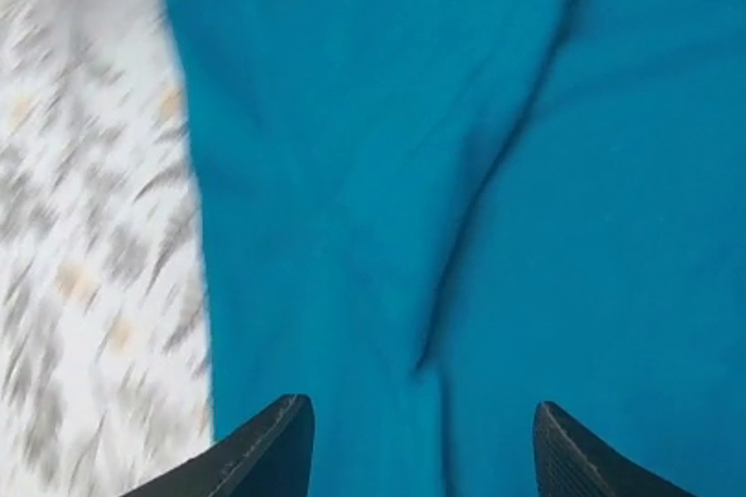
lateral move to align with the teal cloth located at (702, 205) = right by 3.7 in
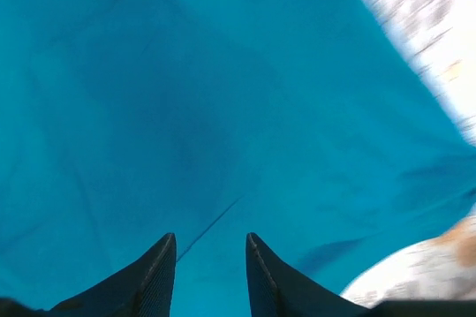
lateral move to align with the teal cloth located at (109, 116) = left by 2.2 in
